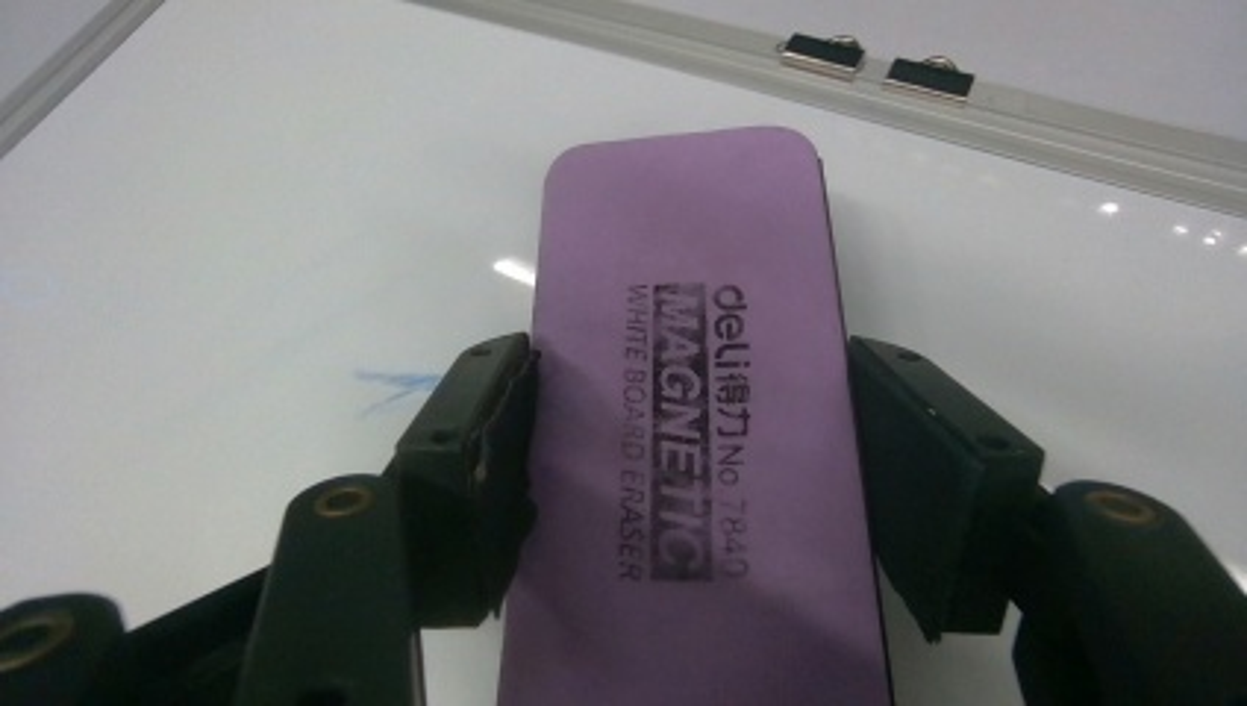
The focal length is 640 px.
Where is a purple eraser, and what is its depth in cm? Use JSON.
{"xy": [695, 598], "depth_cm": 7.8}
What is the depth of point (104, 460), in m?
0.143
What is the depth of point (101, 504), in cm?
13.9
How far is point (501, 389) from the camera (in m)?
0.083
